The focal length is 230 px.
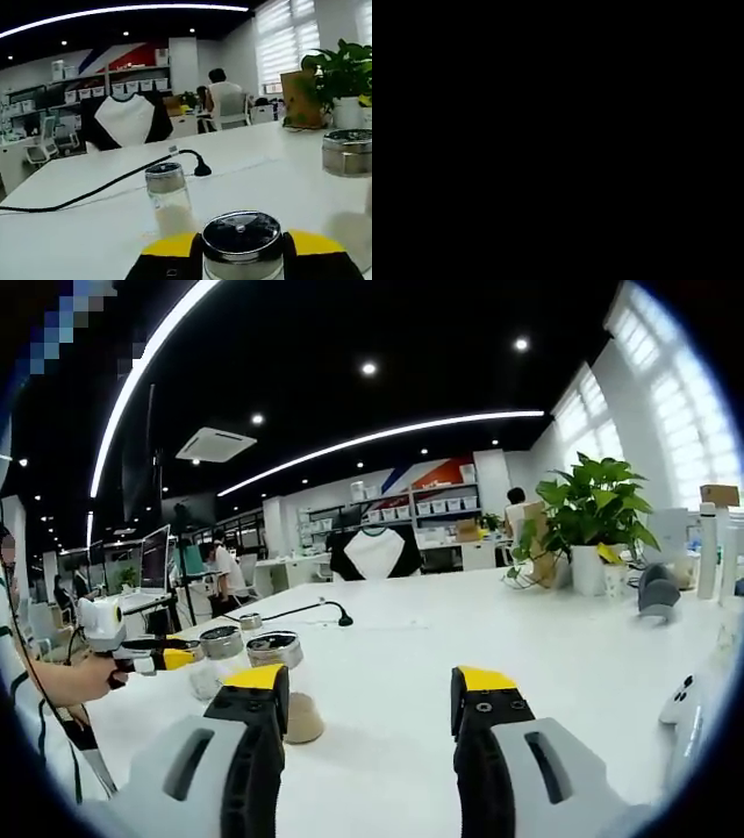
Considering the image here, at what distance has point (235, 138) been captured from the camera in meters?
0.87

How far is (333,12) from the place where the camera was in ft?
6.75

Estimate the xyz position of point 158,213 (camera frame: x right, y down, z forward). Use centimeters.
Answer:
(-3.4, 8.3, 25.2)

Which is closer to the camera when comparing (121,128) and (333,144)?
(333,144)

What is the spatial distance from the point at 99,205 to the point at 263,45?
13.643ft

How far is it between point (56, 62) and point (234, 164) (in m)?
5.11

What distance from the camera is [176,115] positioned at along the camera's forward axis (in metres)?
2.91

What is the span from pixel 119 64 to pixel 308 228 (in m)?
5.29

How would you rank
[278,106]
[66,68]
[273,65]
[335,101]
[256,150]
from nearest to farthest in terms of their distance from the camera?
[256,150]
[335,101]
[278,106]
[273,65]
[66,68]

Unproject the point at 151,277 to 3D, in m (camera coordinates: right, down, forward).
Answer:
(-0.016, 0.050, 0.073)

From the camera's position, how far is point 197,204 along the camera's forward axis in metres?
0.35

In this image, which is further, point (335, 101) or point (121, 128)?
point (121, 128)

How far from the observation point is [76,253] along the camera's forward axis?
0.792 ft

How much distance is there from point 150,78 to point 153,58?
1.690 ft

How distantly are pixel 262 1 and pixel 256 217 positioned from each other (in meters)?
4.35

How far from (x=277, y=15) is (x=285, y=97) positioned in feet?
10.41

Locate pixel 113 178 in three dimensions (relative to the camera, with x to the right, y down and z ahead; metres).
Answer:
(-0.187, 0.095, 0.553)

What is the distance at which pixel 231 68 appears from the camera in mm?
5089

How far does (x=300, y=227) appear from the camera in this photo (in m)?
0.23

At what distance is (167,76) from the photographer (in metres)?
4.96

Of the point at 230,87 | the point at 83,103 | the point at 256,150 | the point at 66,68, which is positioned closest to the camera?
the point at 256,150

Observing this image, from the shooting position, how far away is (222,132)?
42.11 inches

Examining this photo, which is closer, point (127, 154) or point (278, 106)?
point (127, 154)
